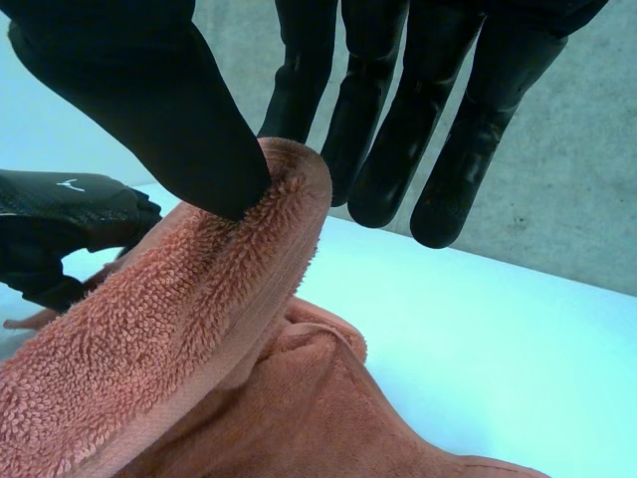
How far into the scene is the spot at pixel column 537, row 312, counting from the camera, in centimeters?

52.2 cm

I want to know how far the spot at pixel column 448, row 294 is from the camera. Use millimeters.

538 mm

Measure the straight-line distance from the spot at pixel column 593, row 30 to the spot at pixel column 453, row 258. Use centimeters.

38.4 cm

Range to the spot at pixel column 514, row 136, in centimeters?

62.8 cm

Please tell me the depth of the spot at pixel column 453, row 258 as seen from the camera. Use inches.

26.3 in

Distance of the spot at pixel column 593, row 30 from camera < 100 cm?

yes

